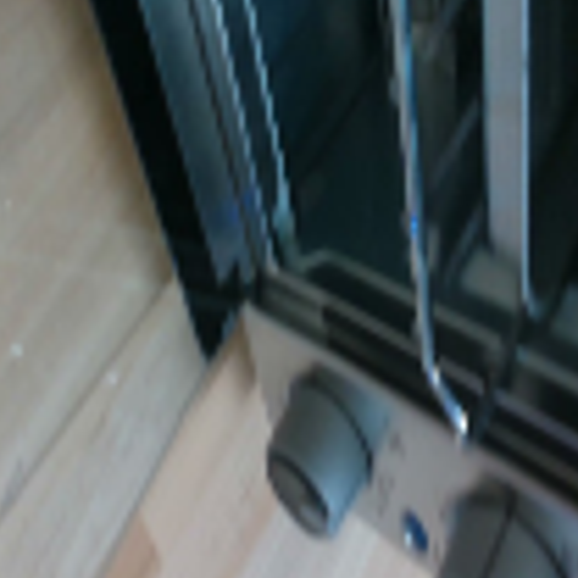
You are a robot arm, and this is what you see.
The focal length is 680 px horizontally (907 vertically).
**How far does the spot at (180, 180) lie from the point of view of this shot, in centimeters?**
approx. 19.8 cm

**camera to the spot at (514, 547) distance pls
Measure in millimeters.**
approx. 185 mm

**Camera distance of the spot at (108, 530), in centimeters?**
approx. 23.8 cm

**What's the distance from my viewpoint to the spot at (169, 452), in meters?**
approx. 0.256 m

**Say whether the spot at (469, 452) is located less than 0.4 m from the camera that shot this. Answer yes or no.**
yes

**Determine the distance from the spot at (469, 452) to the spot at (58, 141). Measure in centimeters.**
approx. 12.9 cm

